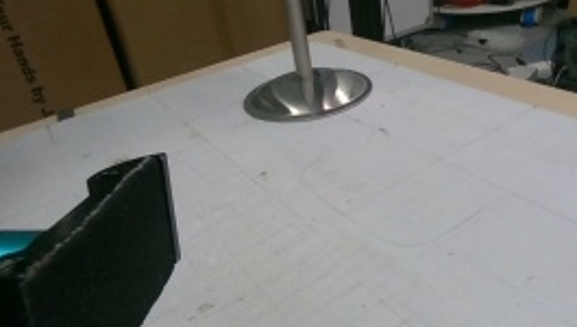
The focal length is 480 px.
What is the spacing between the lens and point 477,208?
31.3 cm

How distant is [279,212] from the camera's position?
354 millimetres

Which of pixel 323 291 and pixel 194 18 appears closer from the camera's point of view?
pixel 323 291

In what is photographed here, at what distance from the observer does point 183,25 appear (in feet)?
6.21

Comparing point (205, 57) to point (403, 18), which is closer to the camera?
point (205, 57)

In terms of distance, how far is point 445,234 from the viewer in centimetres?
29.6

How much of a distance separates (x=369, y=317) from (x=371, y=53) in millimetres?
475

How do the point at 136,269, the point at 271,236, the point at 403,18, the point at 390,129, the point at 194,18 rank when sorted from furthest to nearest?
the point at 403,18 > the point at 194,18 > the point at 390,129 > the point at 271,236 > the point at 136,269

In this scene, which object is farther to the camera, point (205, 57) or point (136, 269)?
point (205, 57)

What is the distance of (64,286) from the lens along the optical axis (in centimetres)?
6.5

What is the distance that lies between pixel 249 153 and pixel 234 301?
0.599ft

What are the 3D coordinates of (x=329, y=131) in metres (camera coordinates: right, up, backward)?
(0.041, 0.031, -0.455)

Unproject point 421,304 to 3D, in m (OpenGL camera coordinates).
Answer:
(0.073, -0.077, -0.253)

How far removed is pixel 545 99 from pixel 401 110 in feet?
0.47

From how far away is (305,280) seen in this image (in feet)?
0.94

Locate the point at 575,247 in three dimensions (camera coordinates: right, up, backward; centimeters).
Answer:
(17.0, -5.0, -26.3)

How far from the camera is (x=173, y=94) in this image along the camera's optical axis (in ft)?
2.04

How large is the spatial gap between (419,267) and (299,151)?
0.602 feet

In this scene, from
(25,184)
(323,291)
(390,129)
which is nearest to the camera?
(323,291)

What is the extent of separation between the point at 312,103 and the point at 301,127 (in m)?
0.04

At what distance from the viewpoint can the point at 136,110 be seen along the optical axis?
1.957ft

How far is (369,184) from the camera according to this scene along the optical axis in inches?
14.29

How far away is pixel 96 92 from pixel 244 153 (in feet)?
5.43
